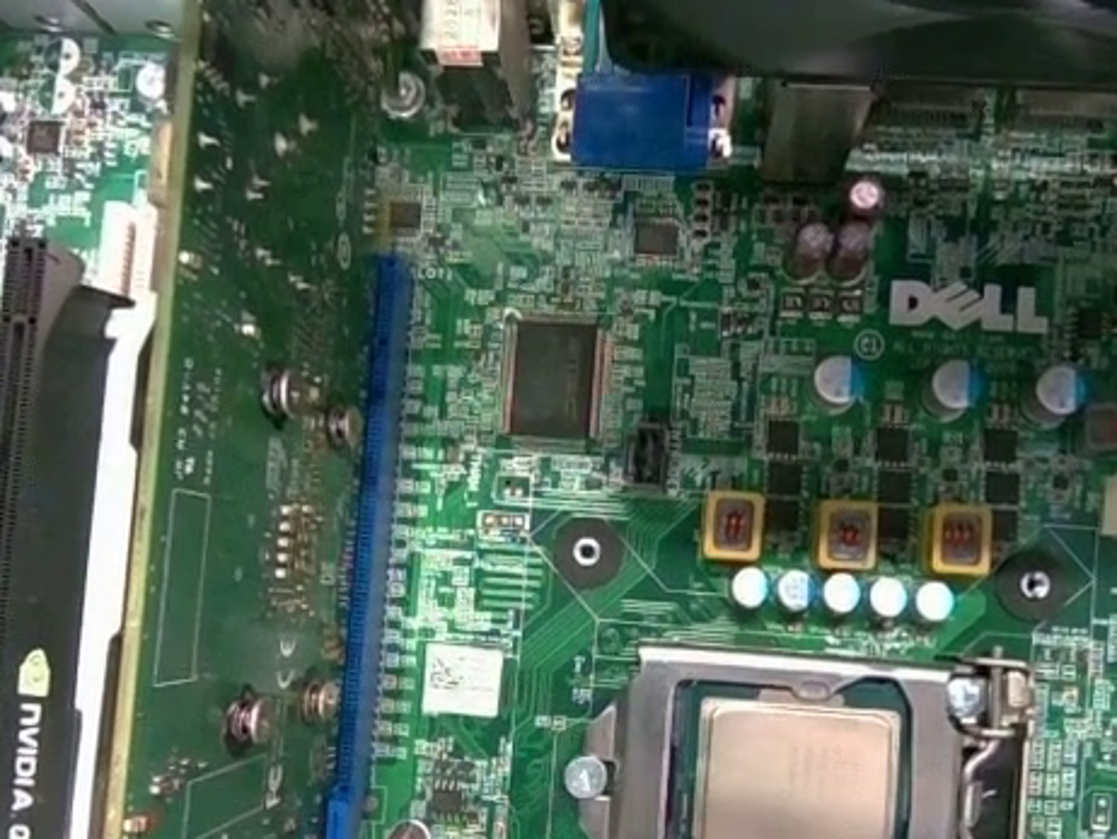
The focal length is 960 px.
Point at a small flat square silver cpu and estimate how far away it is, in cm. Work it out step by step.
Pixel: (794, 789)
Opposite edges: (697, 788), (895, 806)
Size in pixels = √((895 − 697)² + (806 − 788)²) = 199 px
True size ≈ 3.2 cm
Distance from the camera = focal length × true size ÷ size in pixels = 960 × 3.2 ÷ 199 = 15.4 cm
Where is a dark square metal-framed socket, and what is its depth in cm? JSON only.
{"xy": [970, 813], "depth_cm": 15.5}
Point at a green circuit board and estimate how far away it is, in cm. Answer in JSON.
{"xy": [600, 477], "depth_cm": 16.4}
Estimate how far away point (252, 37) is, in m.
0.108
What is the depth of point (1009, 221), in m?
0.162
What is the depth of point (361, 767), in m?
0.159
